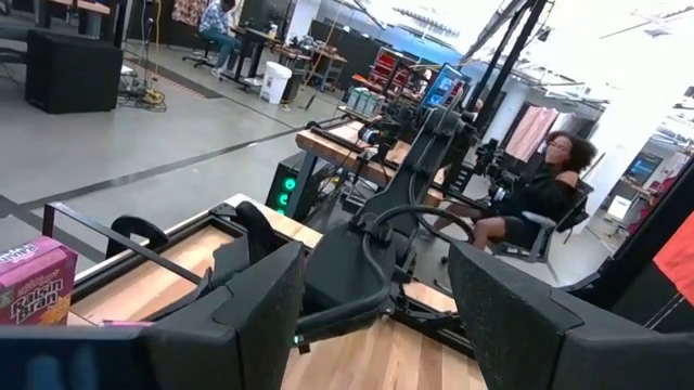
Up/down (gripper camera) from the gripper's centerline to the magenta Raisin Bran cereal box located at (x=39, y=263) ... down
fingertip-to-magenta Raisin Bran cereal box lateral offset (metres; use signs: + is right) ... -0.281
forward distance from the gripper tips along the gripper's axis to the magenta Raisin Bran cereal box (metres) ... 0.168
